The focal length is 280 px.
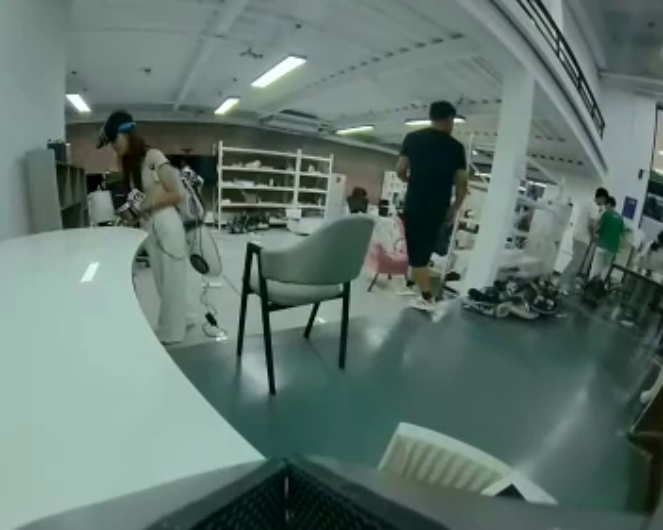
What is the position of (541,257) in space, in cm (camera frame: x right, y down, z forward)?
(310.0, -20.9, 389.2)

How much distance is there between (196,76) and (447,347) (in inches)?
191.46

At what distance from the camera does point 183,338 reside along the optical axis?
6.164 feet

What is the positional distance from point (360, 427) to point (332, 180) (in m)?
5.411

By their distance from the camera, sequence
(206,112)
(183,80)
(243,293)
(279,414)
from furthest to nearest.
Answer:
(206,112)
(183,80)
(243,293)
(279,414)

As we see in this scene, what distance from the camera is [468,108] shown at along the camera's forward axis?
4677 millimetres

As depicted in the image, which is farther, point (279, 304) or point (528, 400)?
point (528, 400)

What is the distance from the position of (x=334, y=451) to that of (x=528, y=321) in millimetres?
2665

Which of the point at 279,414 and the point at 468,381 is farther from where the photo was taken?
the point at 468,381

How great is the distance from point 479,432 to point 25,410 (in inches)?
58.89

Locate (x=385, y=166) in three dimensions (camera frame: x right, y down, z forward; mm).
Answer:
(1192, -2156, 6321)

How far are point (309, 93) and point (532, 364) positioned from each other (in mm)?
5053

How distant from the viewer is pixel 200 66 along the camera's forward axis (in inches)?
132.51

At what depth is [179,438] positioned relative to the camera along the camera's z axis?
113 millimetres

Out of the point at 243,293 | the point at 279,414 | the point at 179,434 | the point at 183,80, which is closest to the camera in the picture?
the point at 179,434

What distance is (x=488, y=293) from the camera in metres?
2.710

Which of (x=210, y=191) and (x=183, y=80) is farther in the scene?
(x=210, y=191)

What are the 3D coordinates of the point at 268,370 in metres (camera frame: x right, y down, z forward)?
(-0.265, 0.451, 1.139)

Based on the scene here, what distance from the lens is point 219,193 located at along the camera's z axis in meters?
5.375

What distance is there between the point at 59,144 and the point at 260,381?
166.0 centimetres

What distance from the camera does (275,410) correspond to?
42.06 inches

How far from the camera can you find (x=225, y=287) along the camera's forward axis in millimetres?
2885

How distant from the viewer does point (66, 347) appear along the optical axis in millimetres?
155
